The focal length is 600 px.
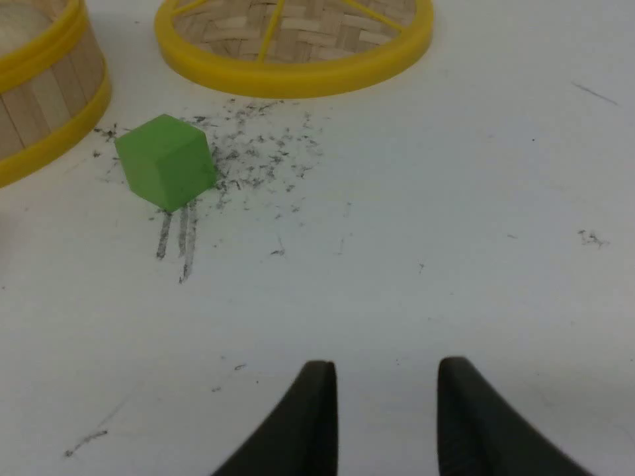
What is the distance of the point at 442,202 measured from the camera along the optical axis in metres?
0.326

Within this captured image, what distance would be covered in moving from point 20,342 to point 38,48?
0.171 m

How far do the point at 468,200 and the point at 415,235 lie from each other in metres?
0.041

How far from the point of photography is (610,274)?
0.915ft

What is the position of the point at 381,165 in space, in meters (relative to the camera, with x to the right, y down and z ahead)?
(0.038, -0.043, 0.355)

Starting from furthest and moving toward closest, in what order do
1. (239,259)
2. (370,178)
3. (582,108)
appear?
(582,108) → (370,178) → (239,259)

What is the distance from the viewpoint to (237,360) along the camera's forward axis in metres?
0.260

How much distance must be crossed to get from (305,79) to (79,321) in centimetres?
21.7

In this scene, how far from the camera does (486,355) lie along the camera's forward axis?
0.823 feet

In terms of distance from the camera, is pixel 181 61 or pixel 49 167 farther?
pixel 181 61

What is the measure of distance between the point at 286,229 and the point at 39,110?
0.163 m

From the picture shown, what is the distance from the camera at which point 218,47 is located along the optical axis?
43.5cm

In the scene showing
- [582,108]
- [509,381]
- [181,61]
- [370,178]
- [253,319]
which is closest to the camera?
[509,381]

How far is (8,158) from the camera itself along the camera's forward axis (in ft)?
1.171

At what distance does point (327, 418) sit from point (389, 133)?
0.302m

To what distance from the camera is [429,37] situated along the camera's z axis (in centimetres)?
45.3

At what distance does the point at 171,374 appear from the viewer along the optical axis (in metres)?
0.257

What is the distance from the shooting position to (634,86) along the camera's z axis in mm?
402

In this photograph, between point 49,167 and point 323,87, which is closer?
point 49,167

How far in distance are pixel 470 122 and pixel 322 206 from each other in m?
0.123

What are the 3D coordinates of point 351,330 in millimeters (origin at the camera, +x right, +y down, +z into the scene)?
(15, 41, 266)

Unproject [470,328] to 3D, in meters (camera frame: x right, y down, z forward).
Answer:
(0.068, 0.040, 0.262)
